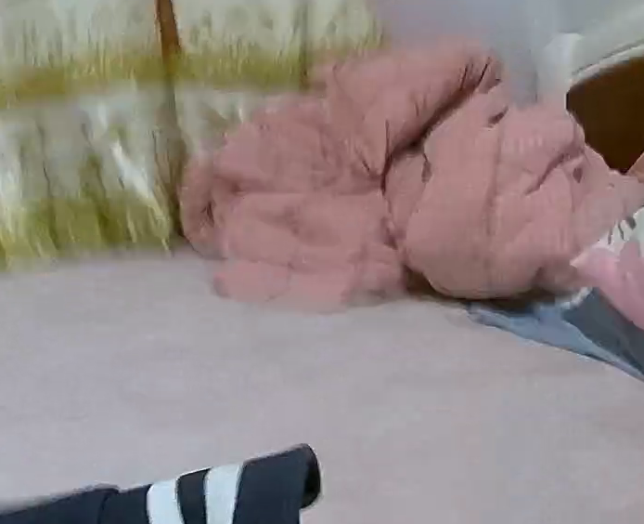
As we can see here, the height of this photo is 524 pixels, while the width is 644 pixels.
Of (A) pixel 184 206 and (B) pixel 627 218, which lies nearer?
(B) pixel 627 218

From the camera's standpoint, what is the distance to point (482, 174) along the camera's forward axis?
65.2 centimetres

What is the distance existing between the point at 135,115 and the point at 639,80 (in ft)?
3.136

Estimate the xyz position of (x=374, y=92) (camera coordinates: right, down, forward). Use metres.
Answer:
(0.085, -0.257, 0.837)

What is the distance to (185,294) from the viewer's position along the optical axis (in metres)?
0.817

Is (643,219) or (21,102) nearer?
(643,219)

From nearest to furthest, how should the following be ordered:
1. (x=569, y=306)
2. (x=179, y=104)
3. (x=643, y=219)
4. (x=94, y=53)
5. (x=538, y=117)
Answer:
(x=643, y=219) → (x=569, y=306) → (x=538, y=117) → (x=94, y=53) → (x=179, y=104)

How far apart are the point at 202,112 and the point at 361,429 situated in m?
0.855

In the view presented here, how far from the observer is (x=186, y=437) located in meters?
0.417

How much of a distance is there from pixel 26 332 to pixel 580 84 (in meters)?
1.175

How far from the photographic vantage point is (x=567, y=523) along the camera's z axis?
0.298 metres

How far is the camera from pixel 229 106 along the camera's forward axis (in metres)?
1.122

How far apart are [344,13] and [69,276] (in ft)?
2.550

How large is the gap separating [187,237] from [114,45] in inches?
15.70

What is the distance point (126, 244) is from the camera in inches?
42.87

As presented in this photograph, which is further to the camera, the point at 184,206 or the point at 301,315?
the point at 184,206

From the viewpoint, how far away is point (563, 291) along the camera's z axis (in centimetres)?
61.4

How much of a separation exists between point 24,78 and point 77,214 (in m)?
0.306

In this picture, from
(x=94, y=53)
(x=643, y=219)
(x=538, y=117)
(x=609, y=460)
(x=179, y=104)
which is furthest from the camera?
(x=179, y=104)

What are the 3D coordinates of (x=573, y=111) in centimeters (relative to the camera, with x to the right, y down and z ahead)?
(56.4, -36.0, 116.7)

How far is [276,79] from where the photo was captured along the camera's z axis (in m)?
1.129

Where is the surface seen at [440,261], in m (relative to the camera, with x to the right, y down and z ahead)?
(0.144, -0.005, 0.691)

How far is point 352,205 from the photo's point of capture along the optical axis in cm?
83.1
